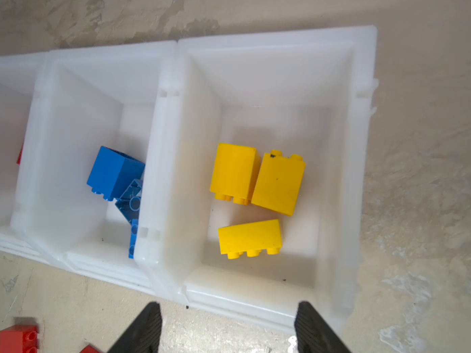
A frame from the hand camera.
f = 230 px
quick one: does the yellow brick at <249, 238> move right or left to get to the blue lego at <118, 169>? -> left
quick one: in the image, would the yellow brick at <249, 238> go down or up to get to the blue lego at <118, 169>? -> up
